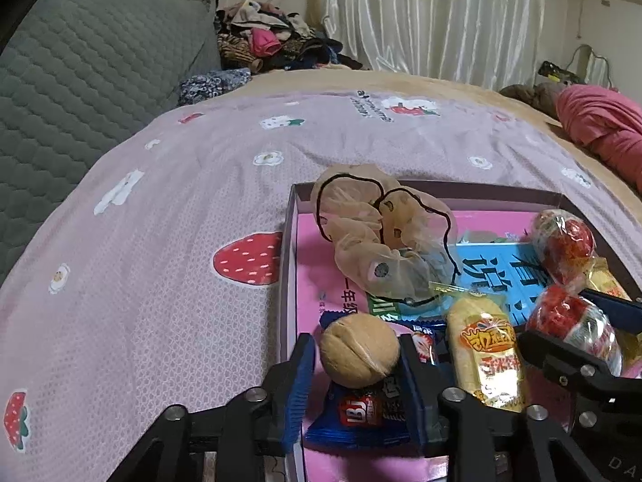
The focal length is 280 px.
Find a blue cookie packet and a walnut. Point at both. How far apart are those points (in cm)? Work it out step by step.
Blue cookie packet: at (371, 416), depth: about 11.1 cm
Walnut: at (360, 357), depth: about 10.0 cm
Difference across the image: about 3.3 cm
Depth difference = 11.1 - 10.0 = 1.1 cm
Total distance = sqrt(difference across the image^2 + depth difference^2) = sqrt(3.3^2 + 1.1^2) = 3.5 cm
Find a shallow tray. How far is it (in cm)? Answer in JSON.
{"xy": [285, 276], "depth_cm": 16.4}
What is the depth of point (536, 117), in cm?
80.9
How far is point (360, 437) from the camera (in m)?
0.11
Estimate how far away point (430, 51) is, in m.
1.80
